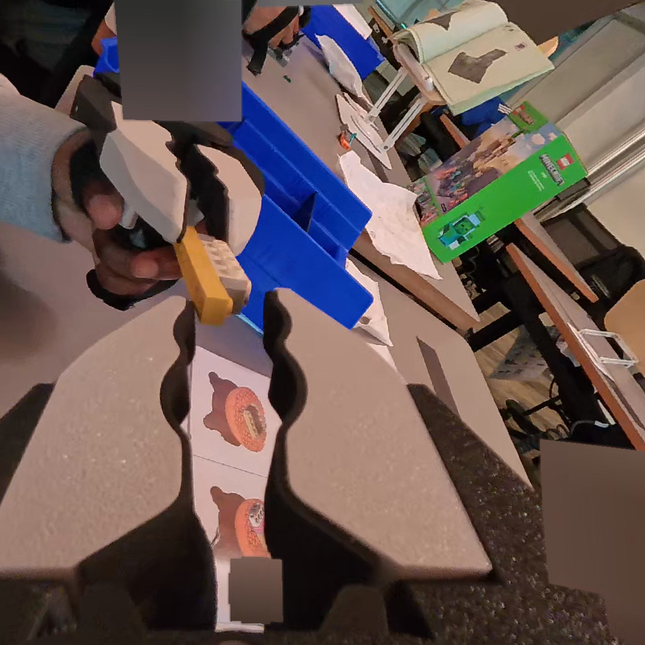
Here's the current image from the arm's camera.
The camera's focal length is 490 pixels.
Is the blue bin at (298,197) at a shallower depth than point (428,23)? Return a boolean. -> true
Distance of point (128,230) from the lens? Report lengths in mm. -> roughly 223 mm
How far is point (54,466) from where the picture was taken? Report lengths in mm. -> roughly 69 mm
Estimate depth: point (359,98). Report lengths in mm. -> roughly 1386 mm
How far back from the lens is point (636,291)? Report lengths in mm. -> roughly 2067 mm
